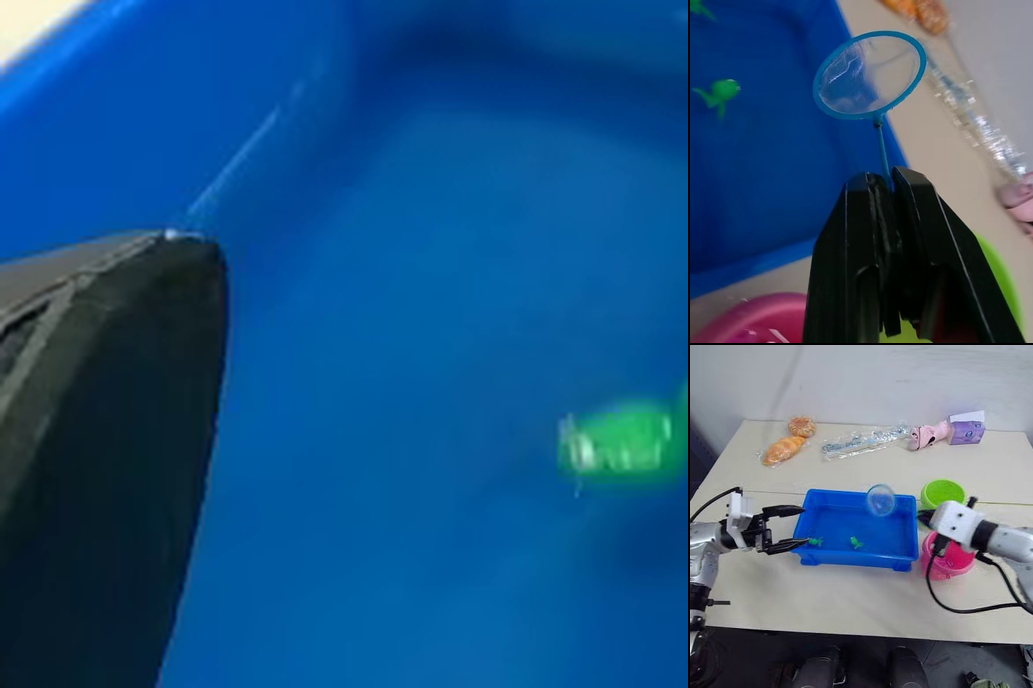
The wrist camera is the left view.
The distance between the lens and the surface at (629, 446) is 10in.
Out of the surface at (86, 72) and the surface at (125, 357), the one further from the camera is the surface at (86, 72).
The real-world distance between the surface at (153, 301) and the surface at (650, 371) is approximately 8in.
As for the surface at (118, 361) and the surface at (650, 371), the farther away is the surface at (650, 371).
Along the camera's viewing axis, the surface at (94, 446) is 3in out.
